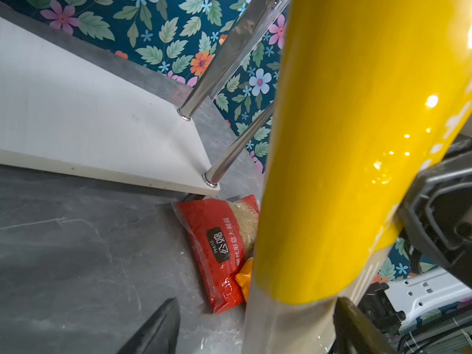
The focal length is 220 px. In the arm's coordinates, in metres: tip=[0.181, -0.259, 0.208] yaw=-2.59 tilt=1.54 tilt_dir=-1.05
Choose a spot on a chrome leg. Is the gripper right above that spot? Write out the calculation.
Chrome leg: at (251, 26)
Going straight down, the gripper lands at: (257, 312)
Error right in the picture ≈ -0.090 m
Error up in the picture ≈ 0.391 m
Picture right, in the arm's axes = (cos(yaw), sin(yaw)) = (cos(-2.59), sin(-2.59)) = (-0.852, -0.524)
Picture up, in the arm's axes = (-sin(yaw), cos(yaw)) = (0.524, -0.852)
Move = error right · picture right + error up · picture up = -0.090 · (-0.852, -0.524) + 0.391 · (0.524, -0.852) = (0.282, -0.286) m
New position = tip + move = (0.181, -0.259) + (0.282, -0.286) = (0.463, -0.545) m
Length of the move = √(0.282² + (-0.286)²) = 0.402 m
Lined up (within 0.02 m)? 0.402 ≥ 0.02, so no
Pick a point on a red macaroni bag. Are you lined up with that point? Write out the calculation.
Red macaroni bag: at (220, 223)
Going straight down, the gripper lands at: (257, 312)
Error right in the picture ≈ 0.050 m, after correcting for the viewing angle (in raw pixels, the point is left of the landing spot)
Error up in the picture ≈ 0.223 m
Picture right, in the arm's axes = (cos(yaw), sin(yaw)) = (cos(-2.59), sin(-2.59)) = (-0.852, -0.524)
Picture up, in the arm's axes = (-sin(yaw), cos(yaw)) = (0.524, -0.852)
Move = error right · picture right + error up · picture up = 0.050 · (-0.852, -0.524) + 0.223 · (0.524, -0.852) = (0.074, -0.216) m
New position = tip + move = (0.181, -0.259) + (0.074, -0.216) = (0.255, -0.475) m
Length of the move = √(0.074² + (-0.216)²) = 0.228 m
Lined up (within 0.02 m)? 0.228 ≥ 0.02, so no
